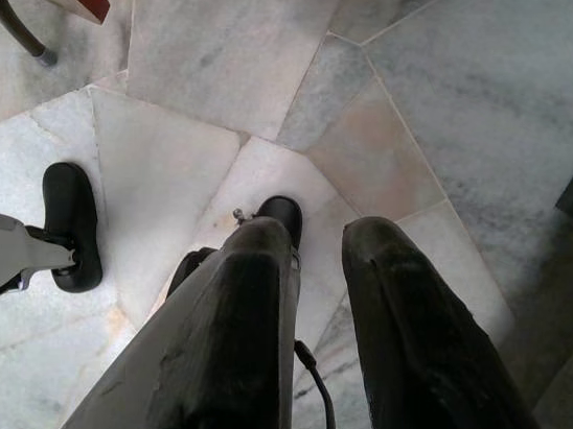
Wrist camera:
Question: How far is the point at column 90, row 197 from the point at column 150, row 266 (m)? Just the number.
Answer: 0.139

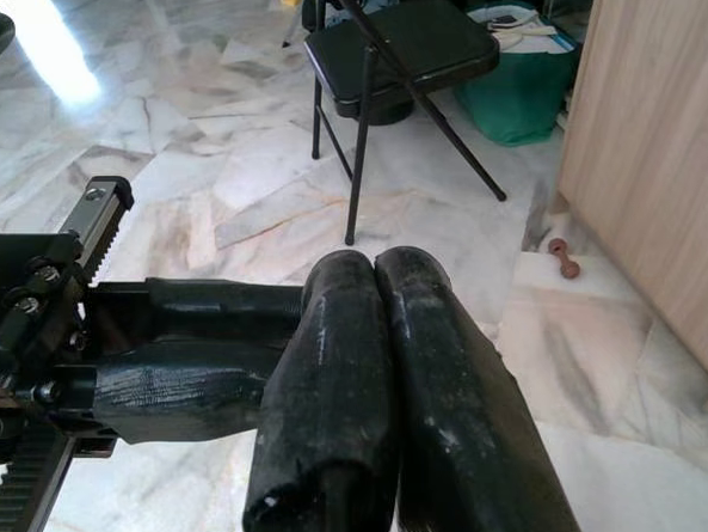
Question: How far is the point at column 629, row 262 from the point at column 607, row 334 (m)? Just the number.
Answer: 0.153

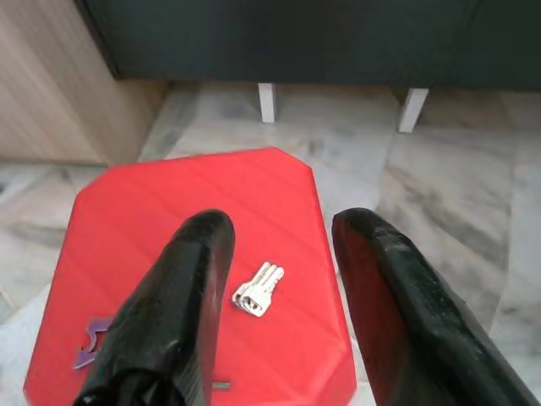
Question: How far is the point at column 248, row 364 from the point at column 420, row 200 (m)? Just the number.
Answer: 0.727

